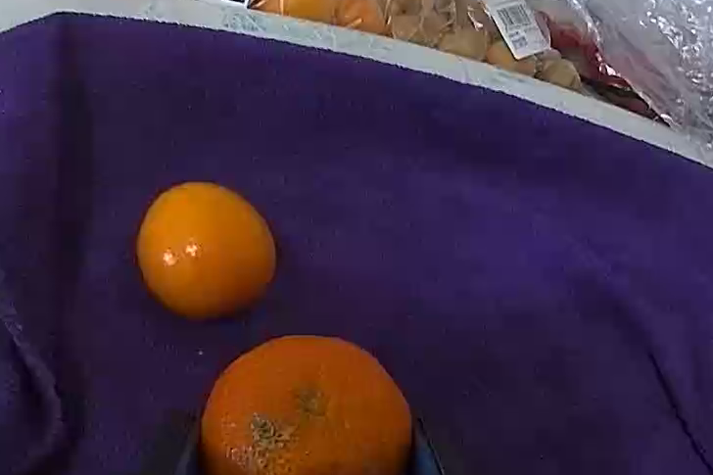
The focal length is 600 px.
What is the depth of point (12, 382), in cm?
11.4
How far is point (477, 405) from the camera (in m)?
0.160
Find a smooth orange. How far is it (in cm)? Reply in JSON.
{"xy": [206, 250], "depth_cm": 13.8}
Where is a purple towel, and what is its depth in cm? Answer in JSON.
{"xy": [463, 206], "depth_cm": 20.9}
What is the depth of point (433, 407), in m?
0.156
